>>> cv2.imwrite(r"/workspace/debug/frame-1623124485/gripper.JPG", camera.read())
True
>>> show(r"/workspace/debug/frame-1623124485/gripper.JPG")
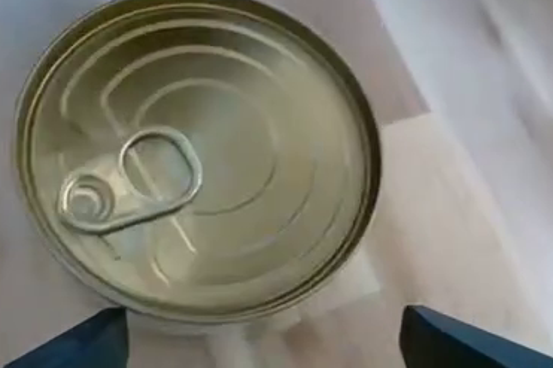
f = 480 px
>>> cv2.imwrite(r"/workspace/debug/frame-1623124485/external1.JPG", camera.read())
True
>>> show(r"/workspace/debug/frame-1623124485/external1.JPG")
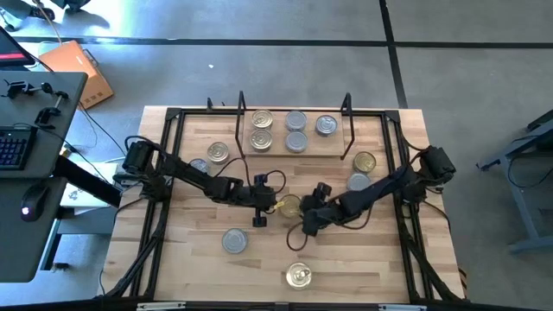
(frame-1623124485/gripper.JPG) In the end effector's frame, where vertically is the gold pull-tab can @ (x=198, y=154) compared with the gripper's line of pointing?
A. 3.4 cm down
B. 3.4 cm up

B

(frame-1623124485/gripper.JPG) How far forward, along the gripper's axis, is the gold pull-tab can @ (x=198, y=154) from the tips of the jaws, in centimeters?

2.3 cm

